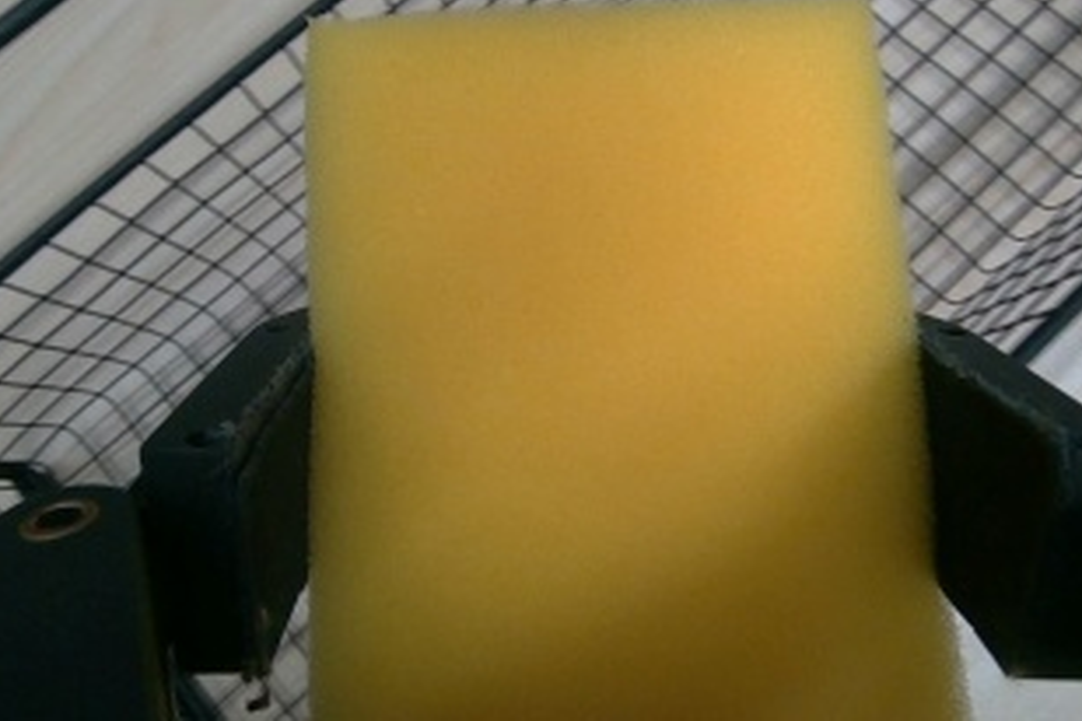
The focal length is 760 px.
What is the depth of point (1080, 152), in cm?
22.0
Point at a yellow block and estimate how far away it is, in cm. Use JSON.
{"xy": [621, 467], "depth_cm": 7.9}
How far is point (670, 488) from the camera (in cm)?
7.8
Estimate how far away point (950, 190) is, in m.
0.220
